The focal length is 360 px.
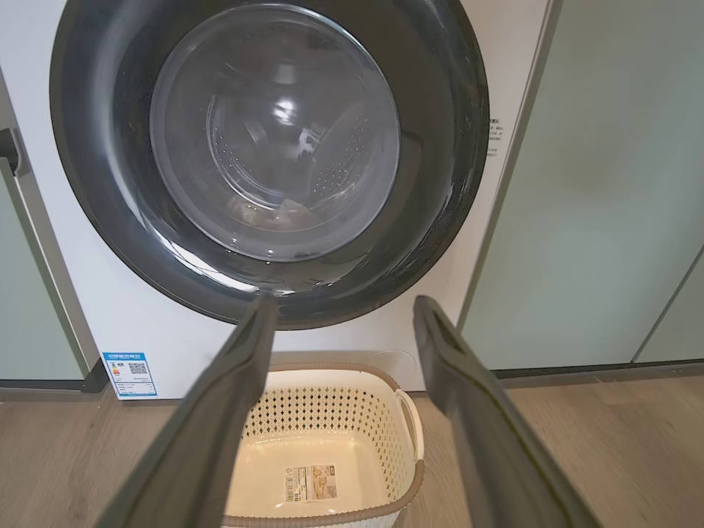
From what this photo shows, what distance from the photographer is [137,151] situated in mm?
414

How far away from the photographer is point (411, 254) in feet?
1.541

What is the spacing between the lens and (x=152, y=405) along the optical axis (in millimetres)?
649

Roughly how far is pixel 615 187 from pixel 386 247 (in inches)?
13.50

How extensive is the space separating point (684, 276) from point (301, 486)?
73.1 centimetres

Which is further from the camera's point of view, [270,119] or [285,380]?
[285,380]

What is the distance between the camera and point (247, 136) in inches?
17.11

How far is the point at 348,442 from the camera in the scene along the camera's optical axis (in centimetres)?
60.7

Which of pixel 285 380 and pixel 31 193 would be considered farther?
pixel 285 380

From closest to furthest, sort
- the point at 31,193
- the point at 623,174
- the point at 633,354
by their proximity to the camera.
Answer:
the point at 31,193 < the point at 623,174 < the point at 633,354

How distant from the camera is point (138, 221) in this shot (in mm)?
440

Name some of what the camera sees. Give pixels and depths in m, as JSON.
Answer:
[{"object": "clothes", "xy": [267, 213], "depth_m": 0.481}]

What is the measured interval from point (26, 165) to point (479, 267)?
60.5 centimetres

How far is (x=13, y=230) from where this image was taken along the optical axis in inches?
17.19

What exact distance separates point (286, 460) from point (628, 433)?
0.636 metres

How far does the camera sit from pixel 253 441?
0.590 meters

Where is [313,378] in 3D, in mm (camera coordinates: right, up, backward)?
(-60, -179, -577)

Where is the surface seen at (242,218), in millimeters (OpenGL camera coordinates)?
(-146, 60, -484)
